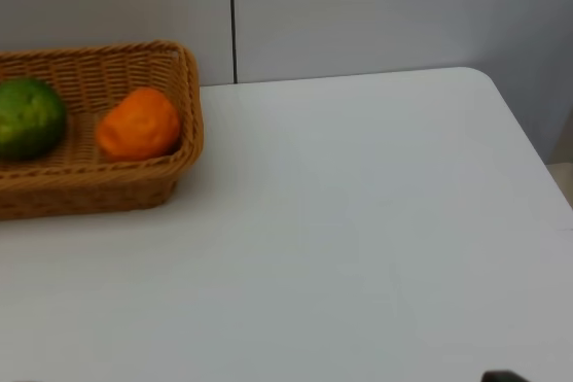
width of the orange at pixel (139,131) in scene (m):
0.070
